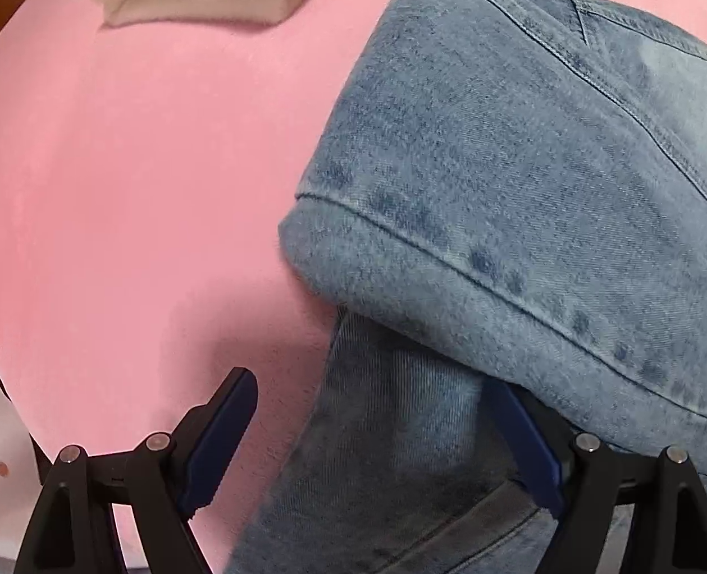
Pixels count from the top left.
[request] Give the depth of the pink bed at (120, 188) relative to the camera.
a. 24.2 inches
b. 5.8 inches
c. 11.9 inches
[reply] b. 5.8 inches
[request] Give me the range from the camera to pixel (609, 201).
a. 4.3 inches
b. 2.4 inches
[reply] a. 4.3 inches
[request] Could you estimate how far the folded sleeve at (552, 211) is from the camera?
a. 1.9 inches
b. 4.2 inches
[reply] b. 4.2 inches
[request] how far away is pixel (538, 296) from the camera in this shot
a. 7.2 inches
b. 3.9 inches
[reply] b. 3.9 inches
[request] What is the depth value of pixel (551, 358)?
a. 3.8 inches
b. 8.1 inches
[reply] a. 3.8 inches
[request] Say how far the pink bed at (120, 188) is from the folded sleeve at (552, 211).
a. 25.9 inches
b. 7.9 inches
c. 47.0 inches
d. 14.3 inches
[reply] b. 7.9 inches
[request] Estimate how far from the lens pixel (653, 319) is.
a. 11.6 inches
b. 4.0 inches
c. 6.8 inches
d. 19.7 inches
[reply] b. 4.0 inches
